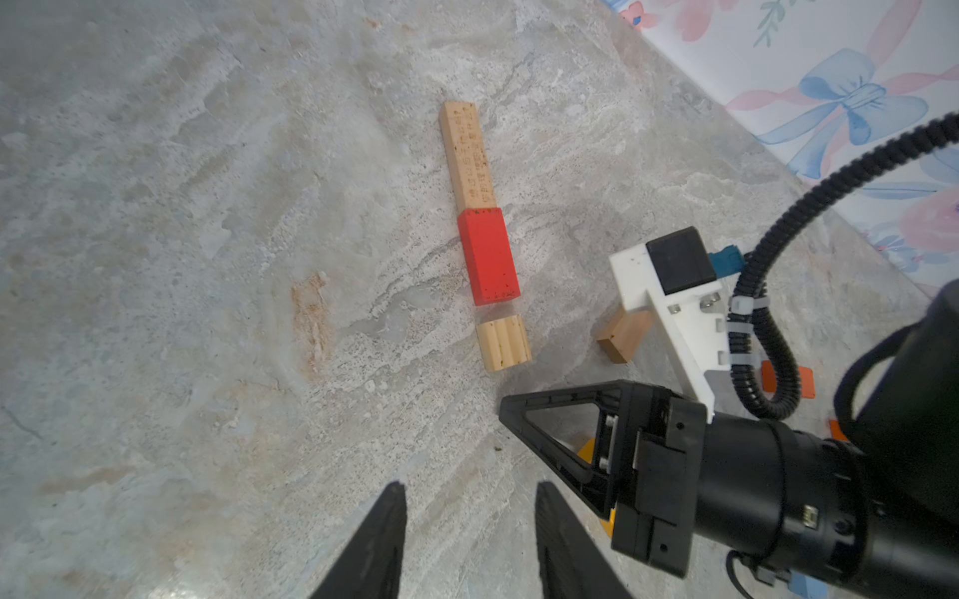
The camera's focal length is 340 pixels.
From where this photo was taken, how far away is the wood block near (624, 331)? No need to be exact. 10 inches
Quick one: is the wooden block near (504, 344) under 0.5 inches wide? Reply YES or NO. NO
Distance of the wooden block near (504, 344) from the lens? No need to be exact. 8 inches
